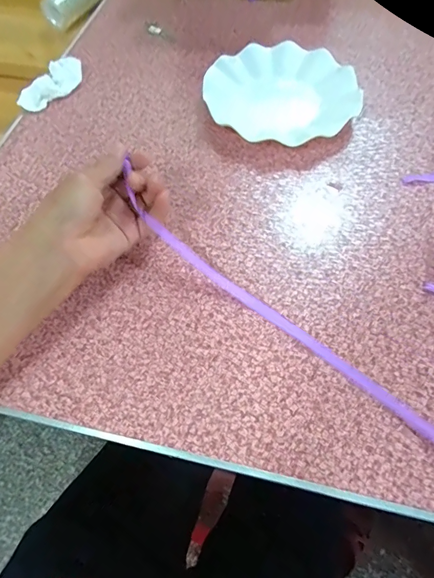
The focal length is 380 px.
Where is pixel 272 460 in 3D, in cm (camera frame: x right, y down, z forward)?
(4.1, 12.7, 28.1)

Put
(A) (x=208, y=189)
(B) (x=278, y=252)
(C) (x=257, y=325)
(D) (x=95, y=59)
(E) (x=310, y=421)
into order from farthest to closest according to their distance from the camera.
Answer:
1. (D) (x=95, y=59)
2. (A) (x=208, y=189)
3. (B) (x=278, y=252)
4. (C) (x=257, y=325)
5. (E) (x=310, y=421)

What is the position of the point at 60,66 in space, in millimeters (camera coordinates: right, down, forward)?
(-202, -288, 489)

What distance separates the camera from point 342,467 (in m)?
0.277

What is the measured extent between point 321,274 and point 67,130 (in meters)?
0.348

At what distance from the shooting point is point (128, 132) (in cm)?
45.5

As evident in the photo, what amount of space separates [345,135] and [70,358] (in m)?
0.388

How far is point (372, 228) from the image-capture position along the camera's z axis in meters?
0.383

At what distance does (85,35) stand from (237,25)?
8.83 inches

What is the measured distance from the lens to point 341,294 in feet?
1.141

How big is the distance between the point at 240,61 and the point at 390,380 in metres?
0.423

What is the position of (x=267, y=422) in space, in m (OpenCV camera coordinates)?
(0.039, 0.104, 0.293)

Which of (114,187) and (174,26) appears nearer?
(114,187)

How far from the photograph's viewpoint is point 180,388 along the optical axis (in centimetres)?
30.8

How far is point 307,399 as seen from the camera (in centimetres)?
30.2

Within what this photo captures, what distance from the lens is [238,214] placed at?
1.298 feet

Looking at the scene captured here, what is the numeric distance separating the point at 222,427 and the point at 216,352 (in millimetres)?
61

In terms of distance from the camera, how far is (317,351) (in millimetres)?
321

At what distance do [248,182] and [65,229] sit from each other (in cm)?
20.8

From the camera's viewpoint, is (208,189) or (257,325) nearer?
(257,325)

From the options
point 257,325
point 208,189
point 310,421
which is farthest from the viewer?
point 208,189

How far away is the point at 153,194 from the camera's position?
1.110 feet

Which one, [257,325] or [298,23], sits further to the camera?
[298,23]
